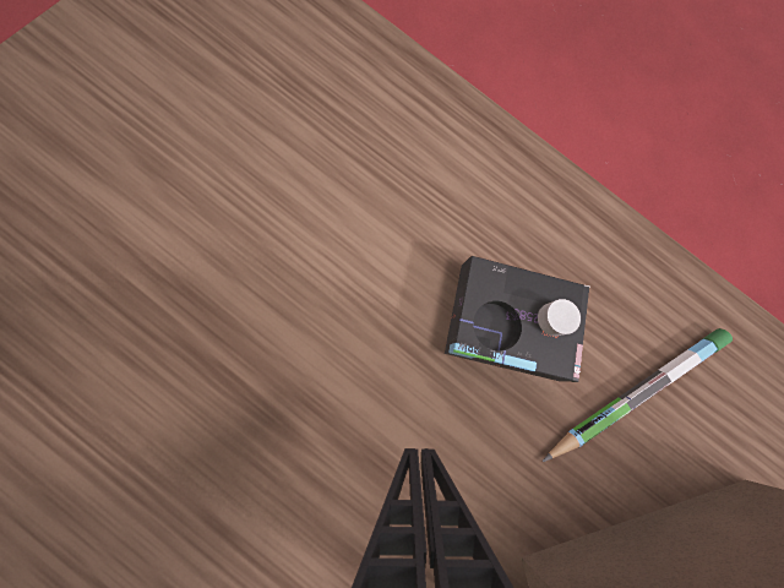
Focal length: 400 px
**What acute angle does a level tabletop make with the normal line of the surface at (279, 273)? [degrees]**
90°

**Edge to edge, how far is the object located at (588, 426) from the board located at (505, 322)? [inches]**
0.9 inches

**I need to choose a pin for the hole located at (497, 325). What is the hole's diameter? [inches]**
1.0 inches

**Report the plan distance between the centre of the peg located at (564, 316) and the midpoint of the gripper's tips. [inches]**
4.0 inches

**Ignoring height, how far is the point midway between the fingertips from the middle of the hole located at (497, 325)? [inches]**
2.9 inches

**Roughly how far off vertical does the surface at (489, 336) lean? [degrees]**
90°

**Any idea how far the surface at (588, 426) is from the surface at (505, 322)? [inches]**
2.7 inches

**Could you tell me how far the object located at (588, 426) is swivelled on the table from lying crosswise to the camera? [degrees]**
29°

